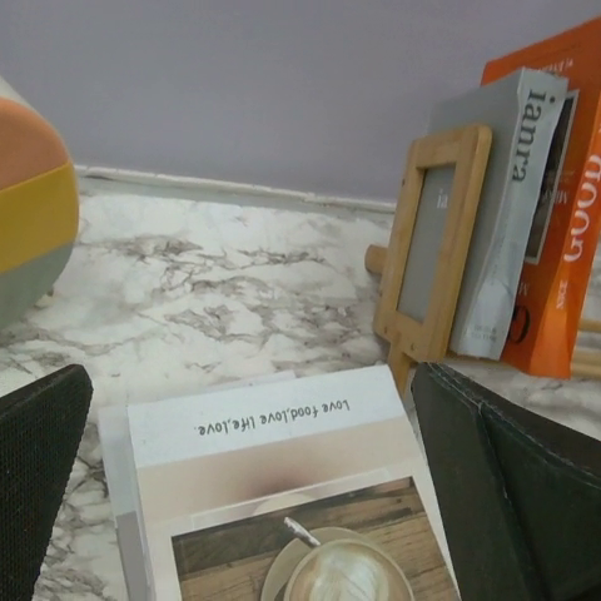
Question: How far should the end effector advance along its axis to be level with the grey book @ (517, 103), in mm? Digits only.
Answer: 292

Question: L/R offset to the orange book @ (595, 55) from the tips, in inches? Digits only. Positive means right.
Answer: 9.5

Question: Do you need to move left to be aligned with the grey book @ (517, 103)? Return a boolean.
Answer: False

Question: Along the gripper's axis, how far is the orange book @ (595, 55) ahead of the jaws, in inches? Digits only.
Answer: 12.1

